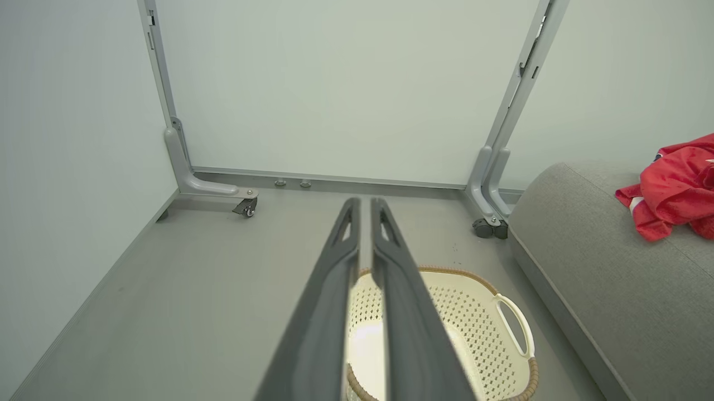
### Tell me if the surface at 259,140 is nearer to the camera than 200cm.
Yes.

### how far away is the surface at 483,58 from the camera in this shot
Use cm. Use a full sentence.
The range from the camera to the surface at 483,58 is 74.7cm.

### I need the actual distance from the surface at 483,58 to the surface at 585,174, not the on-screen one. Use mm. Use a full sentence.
A straight line from the surface at 483,58 to the surface at 585,174 would be 401mm long.

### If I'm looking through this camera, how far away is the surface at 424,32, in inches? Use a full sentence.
The camera sees the surface at 424,32 at a depth of 27.5in.

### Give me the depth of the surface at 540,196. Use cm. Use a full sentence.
In camera coordinates, the surface at 540,196 has a depth of 64.5cm.

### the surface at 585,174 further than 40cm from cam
Yes.

